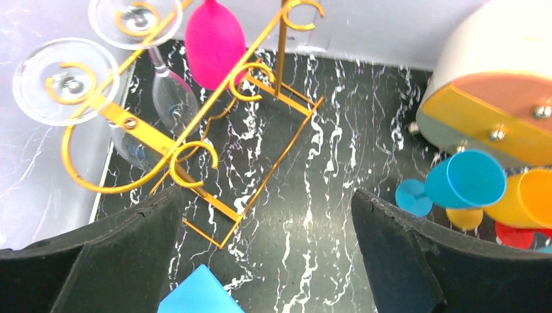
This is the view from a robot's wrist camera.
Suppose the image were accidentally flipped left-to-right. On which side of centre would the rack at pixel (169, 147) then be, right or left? right
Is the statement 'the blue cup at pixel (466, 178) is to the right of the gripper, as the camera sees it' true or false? true
